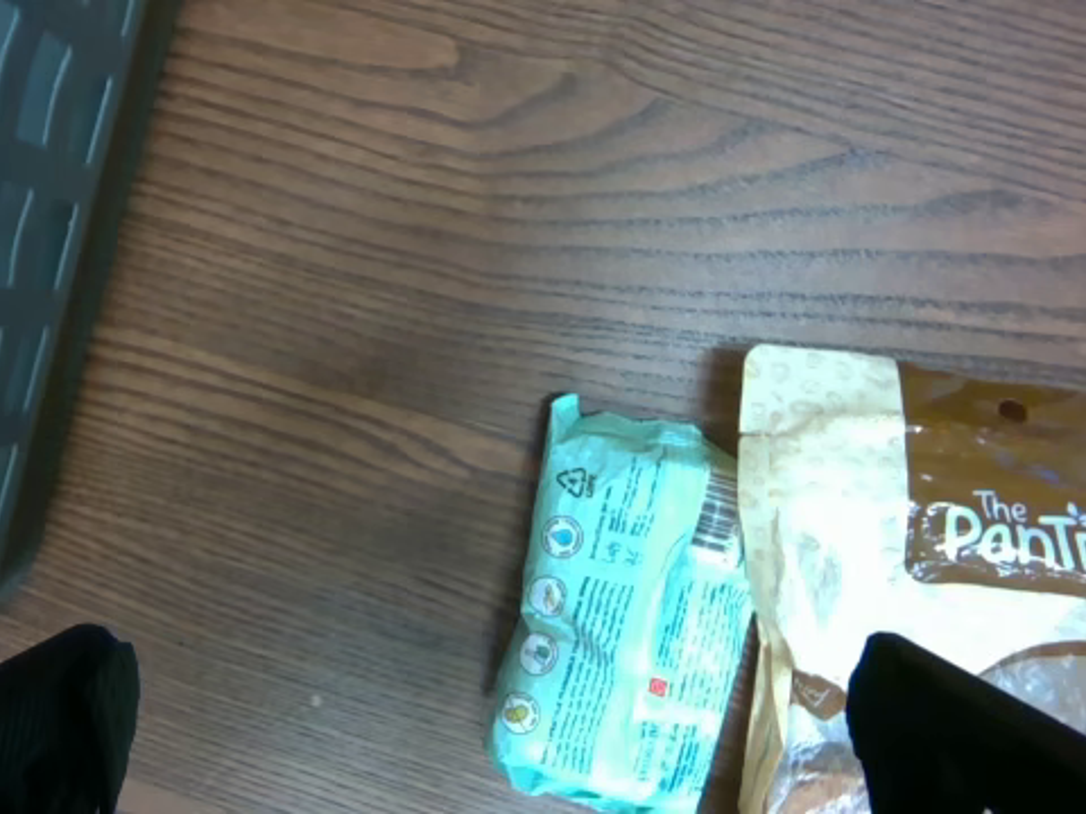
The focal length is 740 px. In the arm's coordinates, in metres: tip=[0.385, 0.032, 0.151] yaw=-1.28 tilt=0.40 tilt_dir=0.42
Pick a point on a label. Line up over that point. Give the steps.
Label: at (1039, 509)
Going straight down, the gripper lands at: (506, 481)
Gap right in the picture ~ 0.145 m
Gap up in the picture ~ 0.003 m
Picture right, in the arm's axes = (cos(yaw), sin(yaw)) = (cos(-1.28), sin(-1.28)) = (0.287, -0.958)
Picture up, in the arm's axes = (-sin(yaw), cos(yaw)) = (0.958, 0.287)
Move = gap right * picture right + gap up * picture up = 0.145 * (0.287, -0.958) + 0.003 * (0.958, 0.287) = (0.044, -0.138) m
Target = tip + move = (0.385, 0.032) + (0.044, -0.138) = (0.429, -0.106) m
Length of the move = sqrt(0.044**2 + (-0.138)**2) = 0.145 m
Already lined up (within 0.02 m)? 0.145 >= 0.02, so no
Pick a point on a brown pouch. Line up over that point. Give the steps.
Brown pouch: at (974, 509)
Going straight down, the gripper lands at: (506, 481)
Gap right in the picture ~ 0.128 m
Gap up in the picture ~ 0.001 m
Picture right, in the arm's axes = (cos(yaw), sin(yaw)) = (cos(-1.28), sin(-1.28)) = (0.287, -0.958)
Picture up, in the arm's axes = (-sin(yaw), cos(yaw)) = (0.958, 0.287)
Move = gap right * picture right + gap up * picture up = 0.128 * (0.287, -0.958) + 0.001 * (0.958, 0.287) = (0.038, -0.122) m
Target = tip + move = (0.385, 0.032) + (0.038, -0.122) = (0.423, -0.090) m
Length of the move = sqrt(0.038**2 + (-0.122)**2) = 0.128 m
Already lined up (within 0.02 m)? 0.128 >= 0.02, so no
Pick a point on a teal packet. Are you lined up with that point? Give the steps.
Teal packet: at (623, 659)
Going straight down, the gripper lands at: (506, 481)
Gap right in the picture ~ 0.037 m
Gap up in the picture ~ -0.050 m
Picture right, in the arm's axes = (cos(yaw), sin(yaw)) = (cos(-1.28), sin(-1.28)) = (0.287, -0.958)
Picture up, in the arm's axes = (-sin(yaw), cos(yaw)) = (0.958, 0.287)
Move = gap right * picture right + gap up * picture up = 0.037 * (0.287, -0.958) + (-0.050) * (0.958, 0.287) = (-0.037, -0.050) m
Target = tip + move = (0.385, 0.032) + (-0.037, -0.050) = (0.348, -0.018) m
Length of the move = sqrt((-0.037)**2 + (-0.050)**2) = 0.062 m
Lined up (within 0.02 m)? 0.062 >= 0.02, so no
